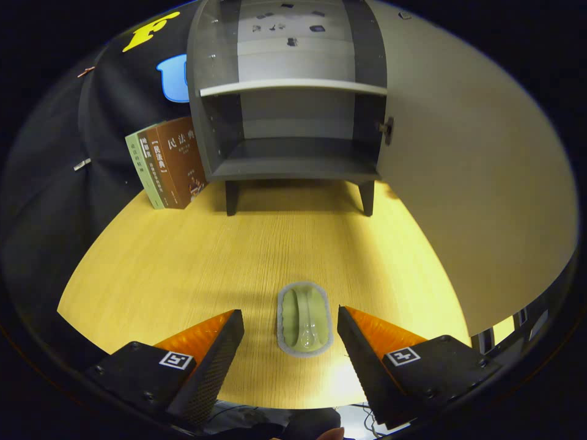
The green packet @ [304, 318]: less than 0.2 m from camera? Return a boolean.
False

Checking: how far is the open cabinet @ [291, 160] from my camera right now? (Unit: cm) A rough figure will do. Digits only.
40

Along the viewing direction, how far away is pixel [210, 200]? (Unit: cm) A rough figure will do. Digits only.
52

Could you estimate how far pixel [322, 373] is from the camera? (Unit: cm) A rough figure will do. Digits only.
18

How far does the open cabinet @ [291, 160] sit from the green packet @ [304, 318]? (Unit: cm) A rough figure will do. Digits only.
34

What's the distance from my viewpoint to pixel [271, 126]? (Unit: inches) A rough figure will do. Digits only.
22

